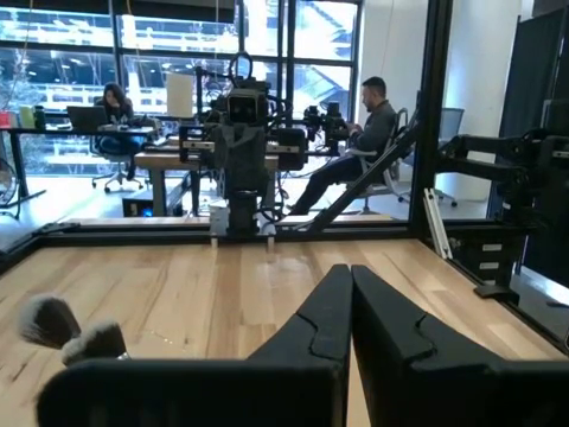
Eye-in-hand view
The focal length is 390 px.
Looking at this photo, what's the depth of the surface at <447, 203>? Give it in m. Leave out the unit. 3.881
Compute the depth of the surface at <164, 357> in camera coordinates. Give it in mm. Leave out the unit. 418
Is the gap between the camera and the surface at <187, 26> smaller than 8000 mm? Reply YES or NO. YES.
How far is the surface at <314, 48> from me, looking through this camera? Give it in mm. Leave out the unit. 4040
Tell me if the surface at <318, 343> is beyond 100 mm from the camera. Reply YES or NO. NO.
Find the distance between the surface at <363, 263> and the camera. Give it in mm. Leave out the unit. 668
